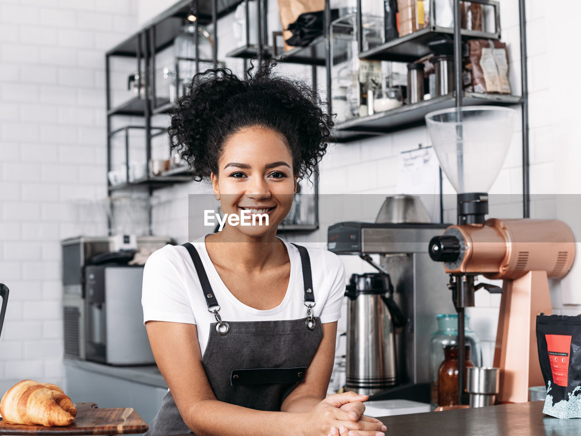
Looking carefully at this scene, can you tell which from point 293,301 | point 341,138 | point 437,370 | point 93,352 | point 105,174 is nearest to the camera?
point 293,301

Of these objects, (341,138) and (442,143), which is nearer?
(442,143)

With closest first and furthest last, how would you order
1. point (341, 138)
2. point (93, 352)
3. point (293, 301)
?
point (293, 301), point (341, 138), point (93, 352)

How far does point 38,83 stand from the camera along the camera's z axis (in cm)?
470

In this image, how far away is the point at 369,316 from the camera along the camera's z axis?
239 cm

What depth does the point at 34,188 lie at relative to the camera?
15.2ft

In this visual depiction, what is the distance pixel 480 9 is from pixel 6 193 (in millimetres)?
3213

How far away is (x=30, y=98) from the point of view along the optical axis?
4676mm

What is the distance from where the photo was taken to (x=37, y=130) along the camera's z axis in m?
4.69

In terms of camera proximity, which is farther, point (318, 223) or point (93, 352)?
point (93, 352)

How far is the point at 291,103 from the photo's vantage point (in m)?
1.61

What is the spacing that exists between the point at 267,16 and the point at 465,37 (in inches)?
56.0

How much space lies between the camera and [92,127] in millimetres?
4881

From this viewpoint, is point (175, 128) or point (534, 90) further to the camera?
point (534, 90)

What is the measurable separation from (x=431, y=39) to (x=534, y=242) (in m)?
0.80

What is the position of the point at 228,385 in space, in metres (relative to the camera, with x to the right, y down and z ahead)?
(-0.12, 0.34, 1.50)

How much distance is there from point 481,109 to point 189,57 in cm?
238

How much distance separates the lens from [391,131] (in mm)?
2914

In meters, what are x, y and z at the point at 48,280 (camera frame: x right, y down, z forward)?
(-1.52, 0.39, 4.68)

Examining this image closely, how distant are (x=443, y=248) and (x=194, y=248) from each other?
715 millimetres

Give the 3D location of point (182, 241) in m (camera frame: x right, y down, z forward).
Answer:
(-0.64, 0.14, 4.43)

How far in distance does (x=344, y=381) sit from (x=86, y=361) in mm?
2118

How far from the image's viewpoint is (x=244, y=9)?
3378mm
